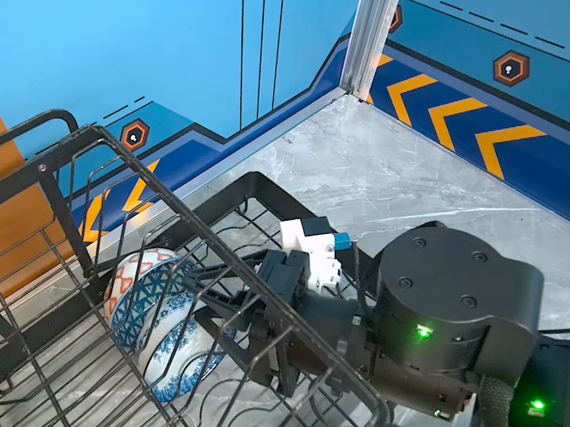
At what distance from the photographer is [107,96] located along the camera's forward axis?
0.412m

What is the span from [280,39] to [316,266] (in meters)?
0.399

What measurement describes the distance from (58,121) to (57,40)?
8.1cm

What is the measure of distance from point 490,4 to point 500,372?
1.785 ft

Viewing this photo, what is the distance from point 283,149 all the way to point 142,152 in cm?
23.8

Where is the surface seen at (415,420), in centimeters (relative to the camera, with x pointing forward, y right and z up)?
(42.4, 12.7, -19.9)

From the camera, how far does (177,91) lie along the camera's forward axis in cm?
49.1

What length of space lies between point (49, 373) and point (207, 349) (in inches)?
7.59

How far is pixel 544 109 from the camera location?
2.068 ft

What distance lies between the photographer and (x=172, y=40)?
0.443m

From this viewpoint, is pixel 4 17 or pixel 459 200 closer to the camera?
pixel 4 17

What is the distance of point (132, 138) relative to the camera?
1.560ft

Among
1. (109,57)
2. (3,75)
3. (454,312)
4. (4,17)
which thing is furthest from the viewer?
(109,57)

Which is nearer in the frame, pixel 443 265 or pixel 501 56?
pixel 443 265

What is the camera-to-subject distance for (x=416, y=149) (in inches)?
26.49

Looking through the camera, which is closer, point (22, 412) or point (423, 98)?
point (22, 412)

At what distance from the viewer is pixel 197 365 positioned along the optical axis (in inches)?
14.53

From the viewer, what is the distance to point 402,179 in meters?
0.628

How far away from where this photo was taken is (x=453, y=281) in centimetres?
20.9

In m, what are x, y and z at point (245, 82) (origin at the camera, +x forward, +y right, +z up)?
(0.584, -0.065, 0.185)

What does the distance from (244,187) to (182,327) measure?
231mm

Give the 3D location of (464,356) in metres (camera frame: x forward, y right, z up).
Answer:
(0.216, 0.086, -0.068)

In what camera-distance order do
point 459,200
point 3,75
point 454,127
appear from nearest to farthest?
point 3,75 → point 459,200 → point 454,127
